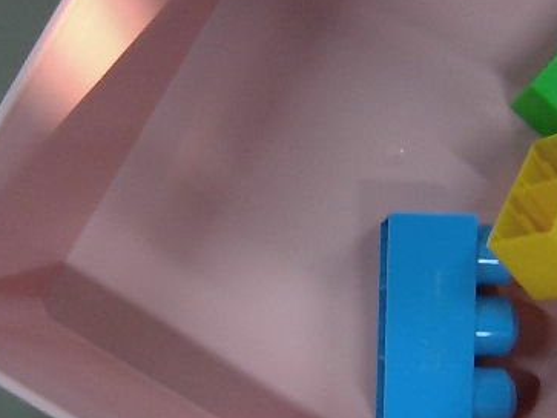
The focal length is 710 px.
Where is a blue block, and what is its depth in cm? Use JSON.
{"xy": [436, 326], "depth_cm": 31.8}
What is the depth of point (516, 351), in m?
0.335
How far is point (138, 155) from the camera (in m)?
0.366
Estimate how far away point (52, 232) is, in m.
0.335
